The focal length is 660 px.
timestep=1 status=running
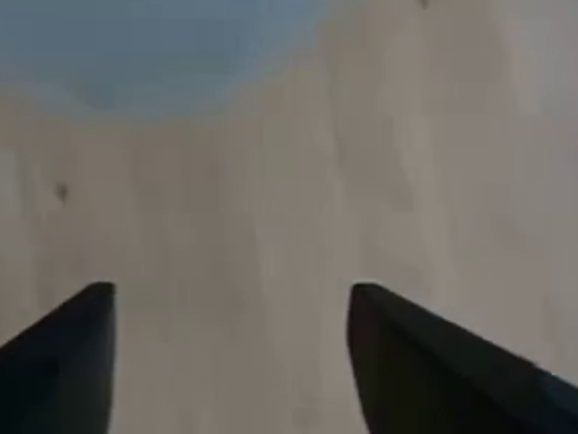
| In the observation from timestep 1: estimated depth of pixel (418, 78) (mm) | 303 |
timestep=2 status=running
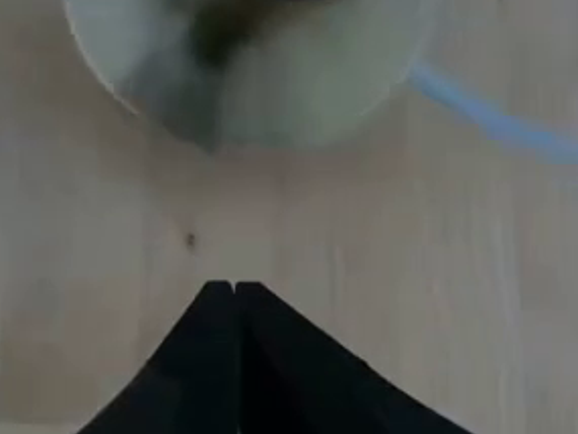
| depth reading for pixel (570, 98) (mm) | 269 |
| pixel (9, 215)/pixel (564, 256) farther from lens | pixel (564, 256) |
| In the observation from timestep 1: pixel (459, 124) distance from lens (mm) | 309 |
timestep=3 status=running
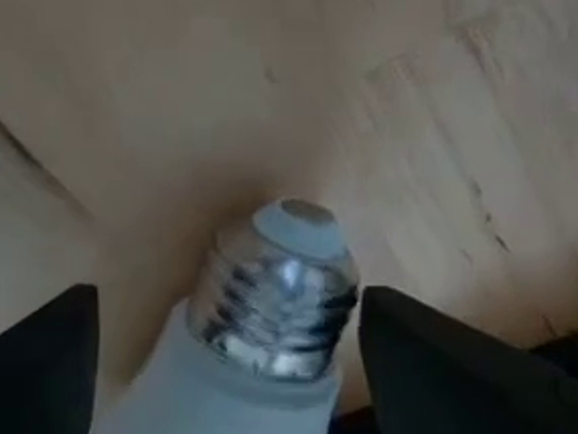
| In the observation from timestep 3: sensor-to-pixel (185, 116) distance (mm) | 111 |
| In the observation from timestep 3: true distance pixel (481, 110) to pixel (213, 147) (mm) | 48 |
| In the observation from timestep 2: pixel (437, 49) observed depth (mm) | 256 |
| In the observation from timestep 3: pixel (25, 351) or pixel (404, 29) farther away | pixel (404, 29) |
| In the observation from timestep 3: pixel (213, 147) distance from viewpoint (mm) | 116 |
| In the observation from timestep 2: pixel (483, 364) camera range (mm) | 244 |
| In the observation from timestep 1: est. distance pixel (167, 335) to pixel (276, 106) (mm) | 104 |
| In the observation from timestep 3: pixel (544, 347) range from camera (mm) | 173 |
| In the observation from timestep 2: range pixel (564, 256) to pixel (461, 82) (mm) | 73 |
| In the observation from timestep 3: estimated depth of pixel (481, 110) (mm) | 124 |
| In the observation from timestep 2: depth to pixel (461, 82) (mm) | 257 |
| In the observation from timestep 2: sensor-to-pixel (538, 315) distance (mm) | 252 |
